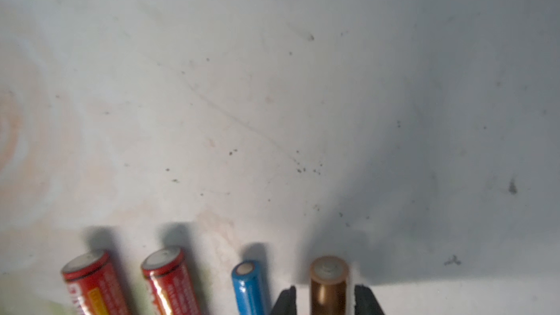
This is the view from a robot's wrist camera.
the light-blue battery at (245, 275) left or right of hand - left
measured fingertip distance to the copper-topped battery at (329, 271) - 1 cm
